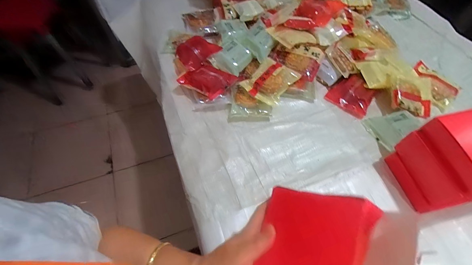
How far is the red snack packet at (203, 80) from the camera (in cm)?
63.7
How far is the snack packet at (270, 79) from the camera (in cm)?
63.6
